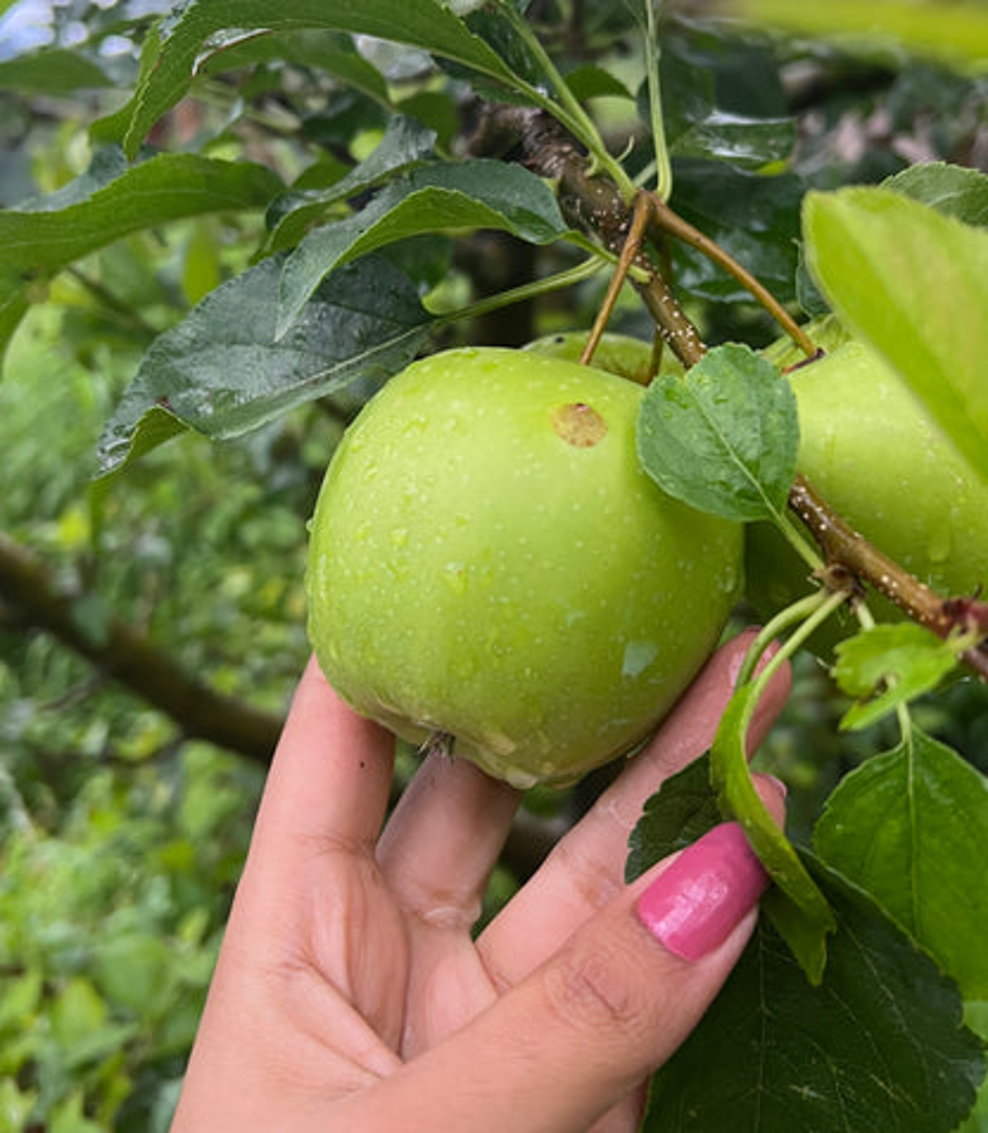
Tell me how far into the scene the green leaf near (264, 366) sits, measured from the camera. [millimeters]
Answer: around 317 millimeters
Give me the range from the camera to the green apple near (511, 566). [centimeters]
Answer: around 28.7 centimeters
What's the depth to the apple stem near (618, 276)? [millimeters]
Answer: around 302 millimeters
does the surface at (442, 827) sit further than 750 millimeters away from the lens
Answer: no
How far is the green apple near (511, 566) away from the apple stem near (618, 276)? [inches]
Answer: around 2.1 inches
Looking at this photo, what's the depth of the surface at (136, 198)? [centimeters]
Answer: around 33.7 centimeters
